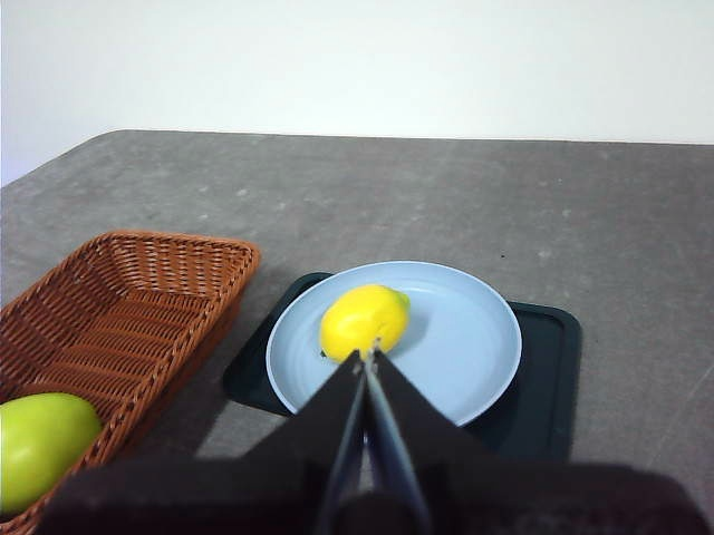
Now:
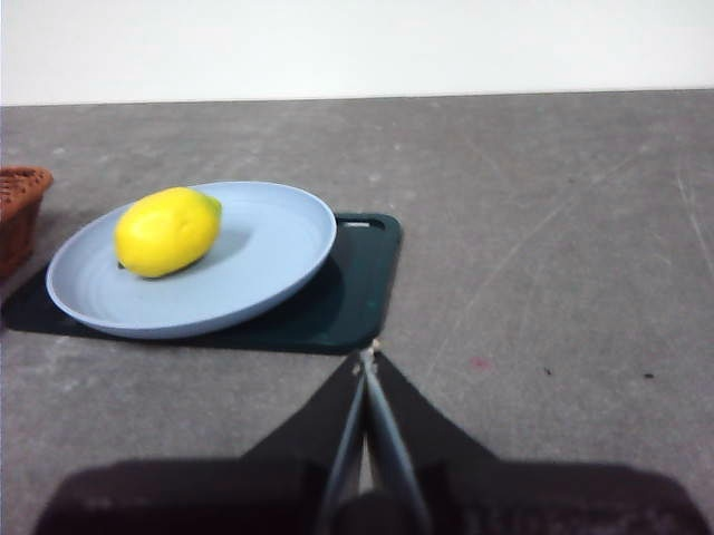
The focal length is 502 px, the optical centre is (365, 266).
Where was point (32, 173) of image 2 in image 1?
[245, 251]
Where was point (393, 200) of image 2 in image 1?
[567, 286]
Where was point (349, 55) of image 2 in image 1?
[514, 99]
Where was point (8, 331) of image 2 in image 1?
[231, 402]
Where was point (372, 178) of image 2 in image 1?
[541, 254]
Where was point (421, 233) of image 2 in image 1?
[601, 336]
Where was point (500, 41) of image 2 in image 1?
[686, 91]
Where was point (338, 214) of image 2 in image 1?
[513, 304]
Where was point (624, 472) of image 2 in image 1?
on the gripper
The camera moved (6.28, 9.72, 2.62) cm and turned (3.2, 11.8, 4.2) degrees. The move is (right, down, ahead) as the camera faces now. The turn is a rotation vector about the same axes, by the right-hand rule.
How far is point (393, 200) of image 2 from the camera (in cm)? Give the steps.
In image 1: (567, 286)
Lens distortion: small
Without the rotation = (567, 286) rotated by (-3.2, -11.8, -4.2) degrees = (457, 302)
Disparity in y = 302 − 200 = 102 px
Pixels from centre = 302 − 266 = 36 px
Depth = (focal length × move down − pixels from centre × move ahead) / disparity = (502 × 9.72 − 36 × 2.62) / 102 = (4879.44 − 94.32) / 102 = 4785.12 / 102 = 46.9 cm
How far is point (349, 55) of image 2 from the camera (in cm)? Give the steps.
In image 1: (514, 99)
Lens distortion: small
Without the rotation = (514, 99) rotated by (-3.2, -11.8, -4.2) degrees = (394, 129)
Disparity in y = 129 − 55 = 74 px
Pixels from centre = 129 − 266 = -137 px
Depth = (focal length × move down − pixels from centre × move ahead) / disparity = (502 × 9.72 − (-137) × 2.62) / 74 = (4879.44 − (-358.94)) / 74 = 5238.38 / 74 = 70.8 cm
